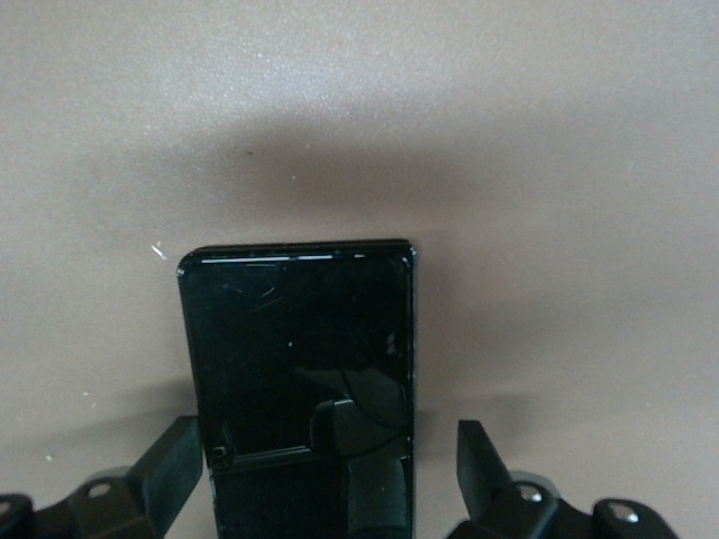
Prompt: Tell me the distance between the phone at (299,371) and point (408,436). (in m)
Response: 0.044

Prompt: Distance from camera: which is greater, point (652,323) or point (98,136)?
Response: point (652,323)

Prompt: distance from camera to the phone at (299,371)? (in m)
Response: 0.139

Prompt: Distance of point (372,359) from the lens? (in m)
Response: 0.139

